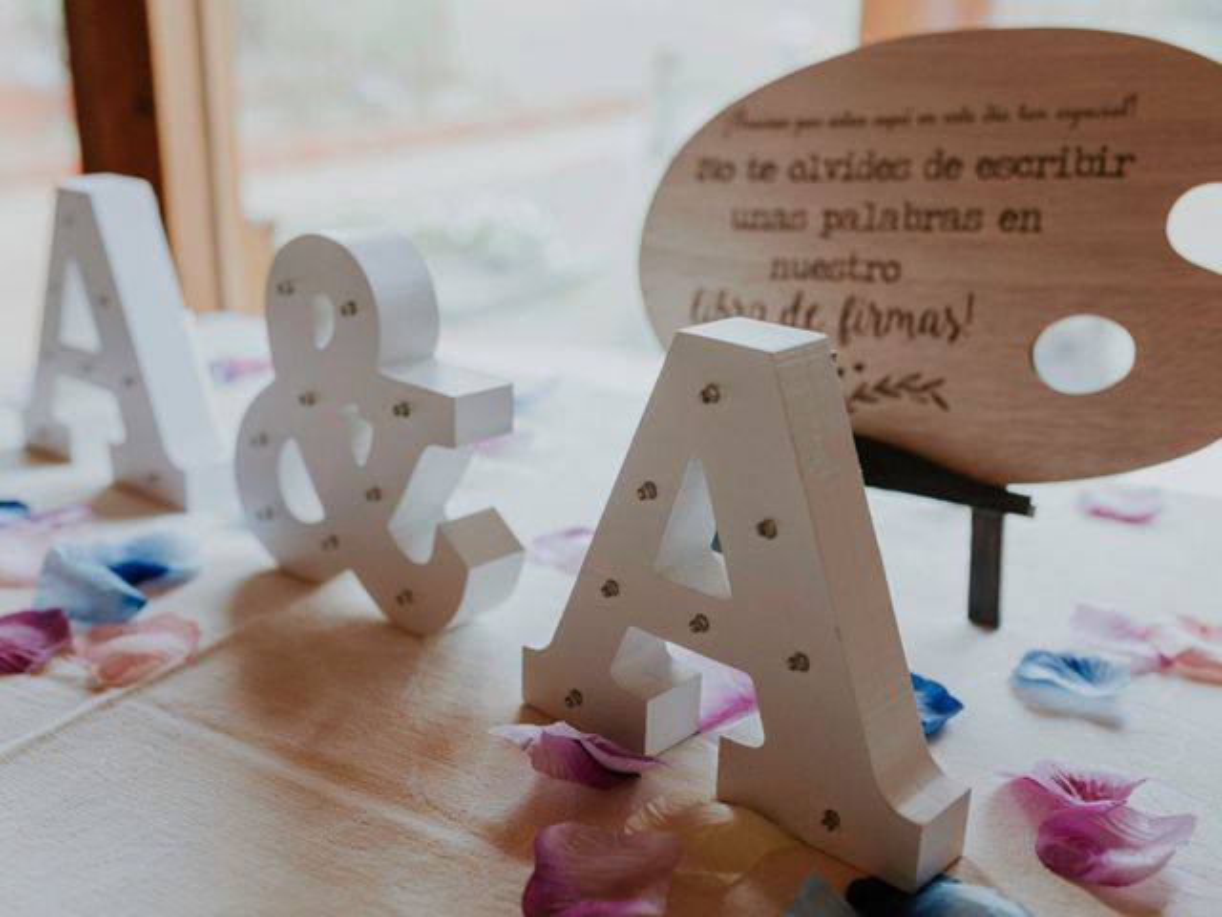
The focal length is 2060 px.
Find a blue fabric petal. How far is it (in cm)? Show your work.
Position in the image: (1072, 684)
Endpoints: (1011, 677), (1127, 686)
Apparent size = √((1127 − 1011)² + (686 − 677)²) = 116 px
Physical size ≈ 3.9 cm
Depth = focal length × physical size / apparent size = 2060 × 3.9 / 116 = 69.3 cm
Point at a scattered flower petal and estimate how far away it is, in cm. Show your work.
Position in the image: (713, 835)
Endpoints: (632, 816), (799, 845)
Apparent size = √((799 − 632)² + (845 − 816)²) = 169 px
Physical size ≈ 4.9 cm
Depth = focal length × physical size / apparent size = 2060 × 4.9 / 169 = 59.7 cm
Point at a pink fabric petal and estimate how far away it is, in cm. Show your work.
Position in the image: (575, 753)
Endpoints: (489, 730), (655, 767)
Apparent size = √((655 − 489)² + (767 − 730)²) = 170 px
Physical size ≈ 5.2 cm
Depth = focal length × physical size / apparent size = 2060 × 5.2 / 170 = 63.0 cm
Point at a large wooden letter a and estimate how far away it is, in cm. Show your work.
Position in the image: (757, 606)
Endpoints: (673, 346), (856, 866)
Apparent size = √((856 − 673)² + (866 − 346)²) = 551 px
Physical size ≈ 16.0 cm
Depth = focal length × physical size / apparent size = 2060 × 16.0 / 551 = 59.8 cm
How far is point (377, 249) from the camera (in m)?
0.715
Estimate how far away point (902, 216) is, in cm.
72.6
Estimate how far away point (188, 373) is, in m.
0.858
